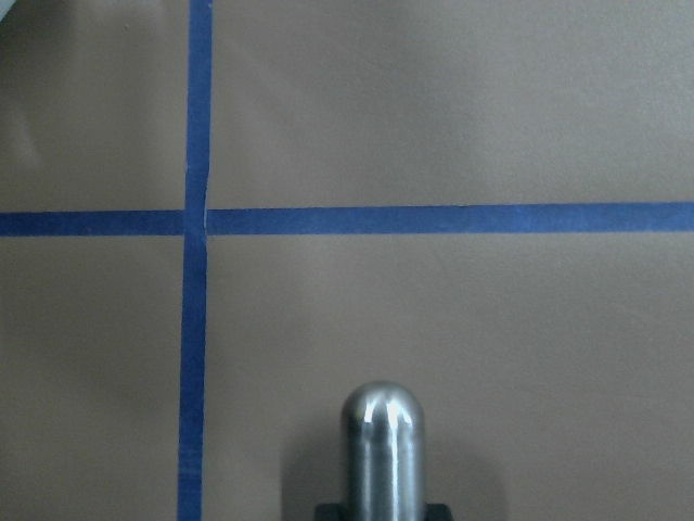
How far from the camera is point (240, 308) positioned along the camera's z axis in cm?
18.6

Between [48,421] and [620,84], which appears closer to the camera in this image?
[620,84]

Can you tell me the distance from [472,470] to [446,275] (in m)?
0.066

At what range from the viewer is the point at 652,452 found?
16.1 cm

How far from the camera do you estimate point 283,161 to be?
0.612ft

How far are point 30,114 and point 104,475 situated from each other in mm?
147

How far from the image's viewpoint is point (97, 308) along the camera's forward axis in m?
0.195

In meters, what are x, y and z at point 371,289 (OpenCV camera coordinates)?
(0.008, 0.009, 0.179)

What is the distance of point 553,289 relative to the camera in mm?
169

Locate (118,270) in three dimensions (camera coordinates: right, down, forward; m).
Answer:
(-0.088, 0.003, 0.195)

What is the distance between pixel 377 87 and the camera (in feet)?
0.598

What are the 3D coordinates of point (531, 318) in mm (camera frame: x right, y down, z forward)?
(62, 18, 170)

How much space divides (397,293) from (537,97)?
83 mm

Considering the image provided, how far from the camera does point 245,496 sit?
7.15 inches

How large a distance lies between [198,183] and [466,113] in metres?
0.102

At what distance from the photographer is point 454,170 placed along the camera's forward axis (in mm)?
176

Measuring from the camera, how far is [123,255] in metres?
0.195

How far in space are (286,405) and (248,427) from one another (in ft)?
0.054

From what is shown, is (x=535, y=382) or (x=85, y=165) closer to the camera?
(x=535, y=382)

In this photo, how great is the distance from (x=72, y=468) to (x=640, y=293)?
0.706 feet
